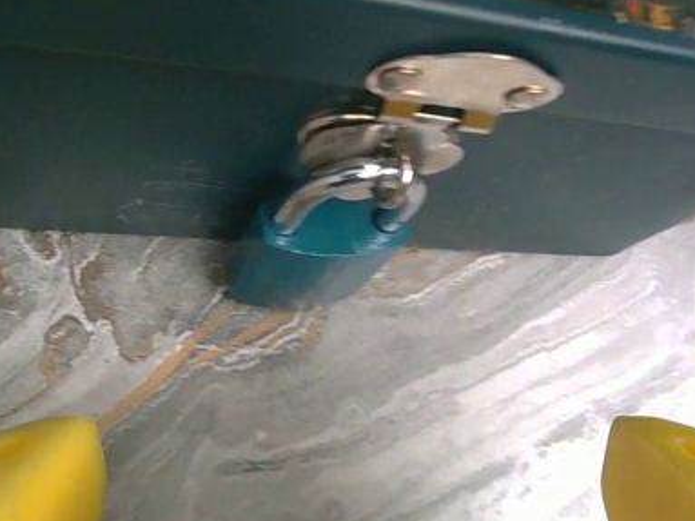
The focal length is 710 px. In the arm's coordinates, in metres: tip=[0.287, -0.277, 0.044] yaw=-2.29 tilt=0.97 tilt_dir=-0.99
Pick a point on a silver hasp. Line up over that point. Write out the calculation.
Silver hasp: at (461, 88)
Where the gripper would land: (289, 476)
Error right in the picture ~ -0.001 m
Error up in the picture ~ 0.034 m
Picture right, in the arm's axes = (cos(yaw), sin(yaw)) = (cos(-2.29), sin(-2.29)) = (-0.659, -0.752)
Picture up, in the arm's axes = (-sin(yaw), cos(yaw)) = (0.752, -0.659)
Move = error right * picture right + error up * picture up = -0.001 * (-0.659, -0.752) + 0.034 * (0.752, -0.659) = (0.026, -0.022) m
Goal = tip + move = (0.287, -0.277) + (0.026, -0.022) = (0.313, -0.299) m
Length of the move = sqrt(0.026**2 + (-0.022)**2) = 0.034 m
Lined up already (within 0.02 m)? 0.034 >= 0.02, so no
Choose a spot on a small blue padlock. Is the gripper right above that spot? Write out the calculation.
Small blue padlock: at (320, 247)
Where the gripper would land: (289, 476)
Error right in the picture ~ -0.004 m
Error up in the picture ~ 0.029 m
Picture right, in the arm's axes = (cos(yaw), sin(yaw)) = (cos(-2.29), sin(-2.29)) = (-0.659, -0.752)
Picture up, in the arm's axes = (-sin(yaw), cos(yaw)) = (0.752, -0.659)
Move = error right * picture right + error up * picture up = -0.004 * (-0.659, -0.752) + 0.029 * (0.752, -0.659) = (0.024, -0.016) m
Goal = tip + move = (0.287, -0.277) + (0.024, -0.016) = (0.311, -0.293) m
Length of the move = sqrt(0.024**2 + (-0.016)**2) = 0.029 m
Lined up (within 0.02 m)? 0.029 >= 0.02, so no
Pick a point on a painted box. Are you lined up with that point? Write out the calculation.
Painted box: at (26, 62)
Where the gripper would land: (289, 476)
Error right in the picture ~ -0.045 m
Error up in the picture ~ 0.033 m
Picture right, in the arm's axes = (cos(yaw), sin(yaw)) = (cos(-2.29), sin(-2.29)) = (-0.659, -0.752)
Picture up, in the arm's axes = (-sin(yaw), cos(yaw)) = (0.752, -0.659)
Move = error right * picture right + error up * picture up = -0.045 * (-0.659, -0.752) + 0.033 * (0.752, -0.659) = (0.054, 0.012) m
Goal = tip + move = (0.287, -0.277) + (0.054, 0.012) = (0.341, -0.265) m
Length of the move = sqrt(0.054**2 + 0.012**2) = 0.055 m
Lined up (within 0.02 m)? 0.055 >= 0.02, so no
